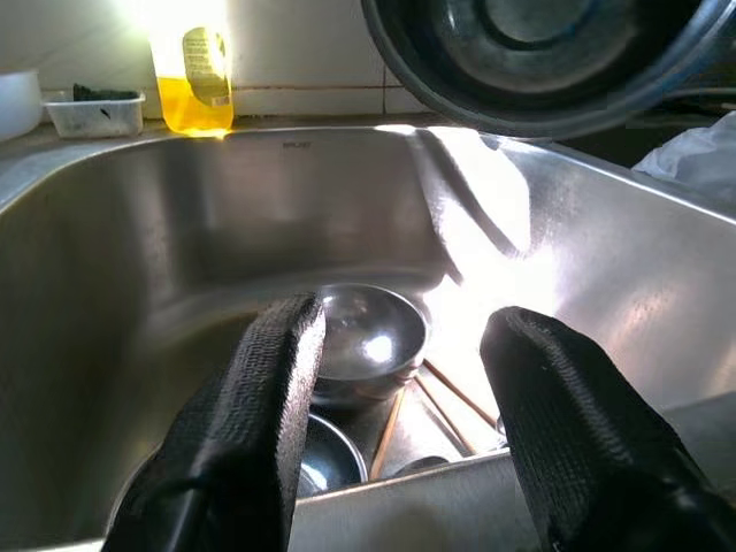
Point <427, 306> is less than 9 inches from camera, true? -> No.
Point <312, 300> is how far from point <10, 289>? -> About 10.3 inches.
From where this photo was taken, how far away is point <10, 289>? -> About 10.5 inches.
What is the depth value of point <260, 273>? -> About 21.3 inches.
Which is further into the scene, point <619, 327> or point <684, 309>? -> Point <619, 327>.
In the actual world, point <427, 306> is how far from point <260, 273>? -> About 7.9 inches.
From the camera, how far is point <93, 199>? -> About 15.3 inches.
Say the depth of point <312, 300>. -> About 3.8 inches.
